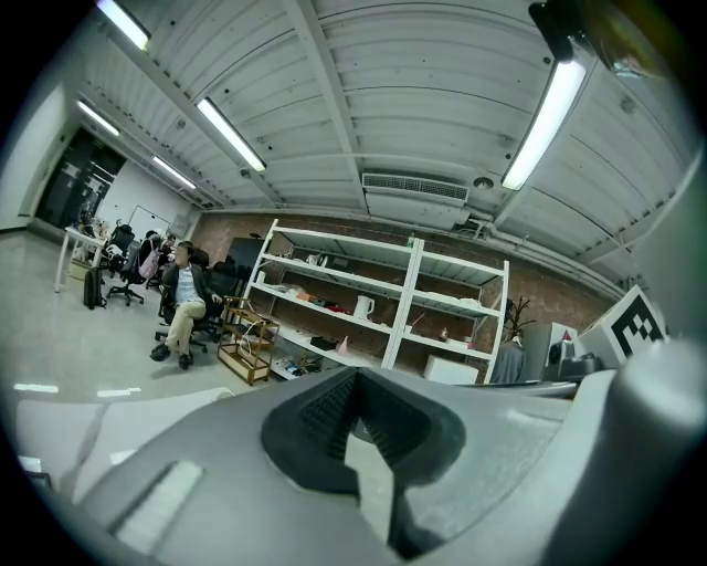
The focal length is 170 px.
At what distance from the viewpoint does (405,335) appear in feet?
4.724

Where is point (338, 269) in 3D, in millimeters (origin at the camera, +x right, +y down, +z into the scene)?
(-183, -180, 1815)

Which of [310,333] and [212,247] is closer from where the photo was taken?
[310,333]

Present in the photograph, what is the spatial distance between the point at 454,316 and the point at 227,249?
453.9cm

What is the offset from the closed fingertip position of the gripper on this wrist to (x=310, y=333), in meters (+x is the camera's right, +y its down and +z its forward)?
(-0.640, 0.629, 2.181)

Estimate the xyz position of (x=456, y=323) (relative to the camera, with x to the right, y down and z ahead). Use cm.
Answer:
(127.3, 47.5, 188.6)

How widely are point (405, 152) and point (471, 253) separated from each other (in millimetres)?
1562

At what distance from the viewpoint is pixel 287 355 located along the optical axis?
2.131 m

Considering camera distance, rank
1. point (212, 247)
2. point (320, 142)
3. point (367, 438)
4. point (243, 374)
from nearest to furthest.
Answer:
point (367, 438)
point (243, 374)
point (320, 142)
point (212, 247)

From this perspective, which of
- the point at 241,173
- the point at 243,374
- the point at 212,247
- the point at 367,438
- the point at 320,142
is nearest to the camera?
the point at 367,438

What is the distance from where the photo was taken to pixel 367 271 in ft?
7.571

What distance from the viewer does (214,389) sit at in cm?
63.0

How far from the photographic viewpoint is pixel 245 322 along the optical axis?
6.210 feet

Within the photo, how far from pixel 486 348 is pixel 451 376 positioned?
0.927 meters

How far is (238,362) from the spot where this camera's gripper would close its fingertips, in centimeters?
196.7

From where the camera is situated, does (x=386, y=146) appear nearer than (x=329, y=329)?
Yes

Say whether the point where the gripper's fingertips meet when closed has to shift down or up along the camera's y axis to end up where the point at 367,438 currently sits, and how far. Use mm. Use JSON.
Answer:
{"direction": "down", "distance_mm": 1222}

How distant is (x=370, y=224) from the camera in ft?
8.121

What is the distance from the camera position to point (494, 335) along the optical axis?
174.3cm

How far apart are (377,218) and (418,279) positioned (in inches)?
41.05

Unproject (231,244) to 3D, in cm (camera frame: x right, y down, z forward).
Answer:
(-225.6, -74.3, 259.5)

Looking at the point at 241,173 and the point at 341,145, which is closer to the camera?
the point at 341,145

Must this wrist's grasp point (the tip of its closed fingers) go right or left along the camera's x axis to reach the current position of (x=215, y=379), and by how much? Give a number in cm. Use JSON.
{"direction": "left", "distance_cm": 133.9}

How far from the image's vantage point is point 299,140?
163.9 centimetres

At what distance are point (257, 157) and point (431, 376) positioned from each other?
310.3 cm

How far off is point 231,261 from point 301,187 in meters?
1.775

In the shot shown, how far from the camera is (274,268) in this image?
2.689 meters
